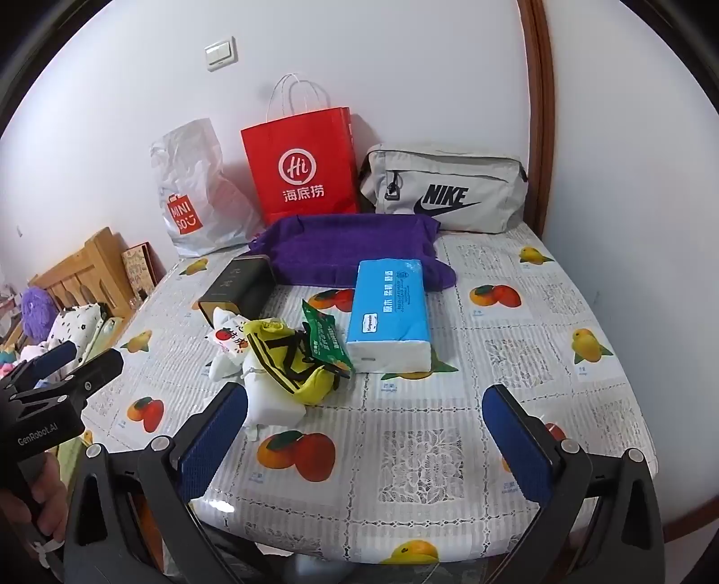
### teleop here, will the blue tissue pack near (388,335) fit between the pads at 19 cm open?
yes

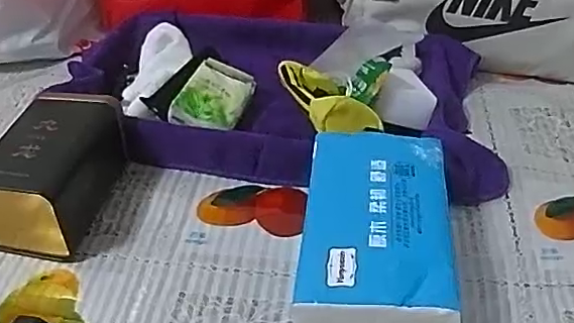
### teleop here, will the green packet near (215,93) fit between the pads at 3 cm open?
no

